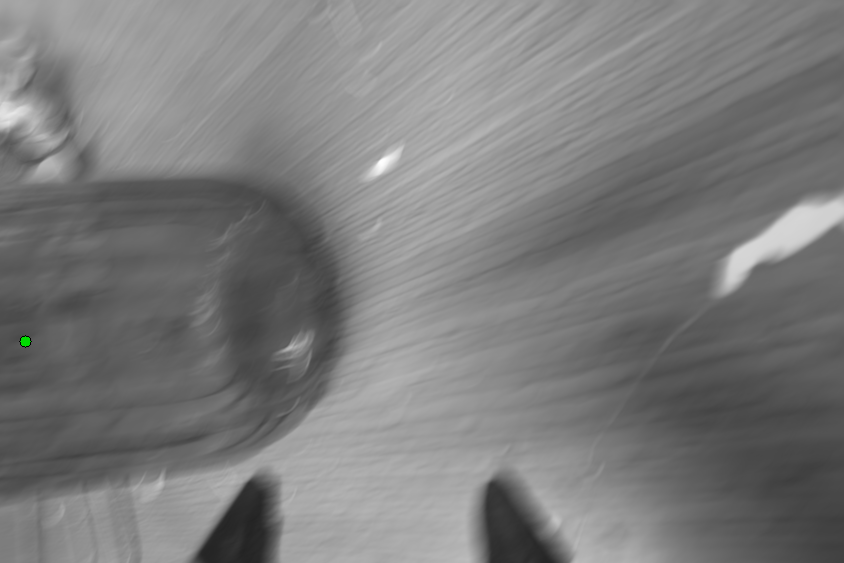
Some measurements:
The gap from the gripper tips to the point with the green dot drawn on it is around 3.9 inches.
